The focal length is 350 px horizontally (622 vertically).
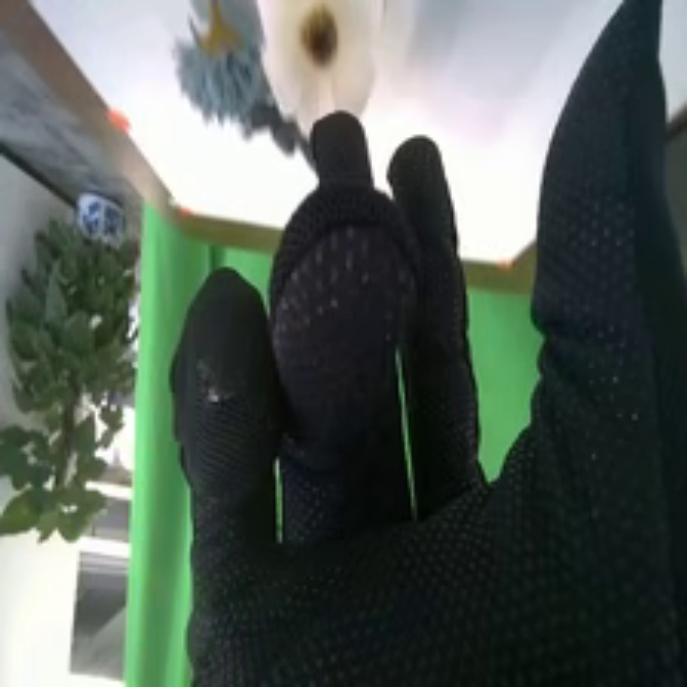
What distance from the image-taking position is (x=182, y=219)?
301mm

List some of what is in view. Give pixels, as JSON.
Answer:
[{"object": "white flower", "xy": [320, 38]}]
